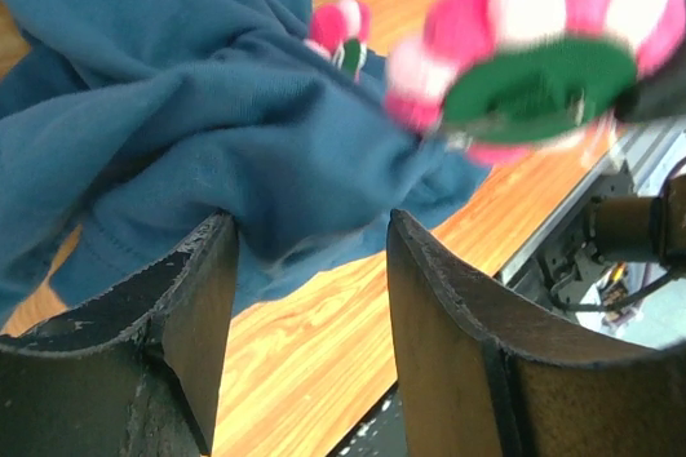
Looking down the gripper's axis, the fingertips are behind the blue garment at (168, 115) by 2.4cm.
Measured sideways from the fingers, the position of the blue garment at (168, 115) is 4.0cm left.
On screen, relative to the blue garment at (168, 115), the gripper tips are lower.
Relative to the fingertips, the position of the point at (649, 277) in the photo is lower.
